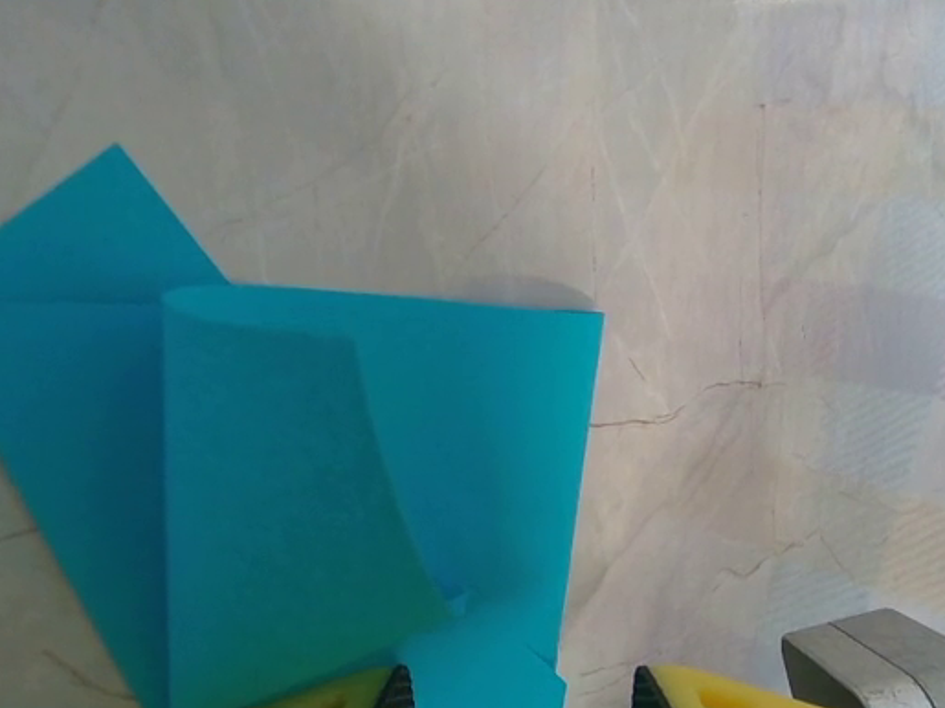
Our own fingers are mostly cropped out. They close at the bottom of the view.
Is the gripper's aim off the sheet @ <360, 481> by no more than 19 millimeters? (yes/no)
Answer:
no
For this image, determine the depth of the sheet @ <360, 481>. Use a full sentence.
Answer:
The distance from the camera to the sheet @ <360, 481> is 82 millimeters.
